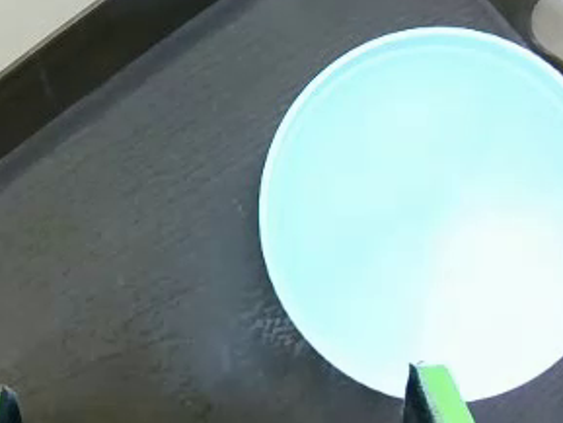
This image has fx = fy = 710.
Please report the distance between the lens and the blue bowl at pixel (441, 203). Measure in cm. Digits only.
21.4
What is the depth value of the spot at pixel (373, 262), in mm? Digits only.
211
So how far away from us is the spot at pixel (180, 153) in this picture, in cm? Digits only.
27.2
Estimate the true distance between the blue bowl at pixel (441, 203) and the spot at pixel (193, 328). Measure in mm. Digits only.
105
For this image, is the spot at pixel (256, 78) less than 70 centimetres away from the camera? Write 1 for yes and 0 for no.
1
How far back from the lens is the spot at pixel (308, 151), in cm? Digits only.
21.7
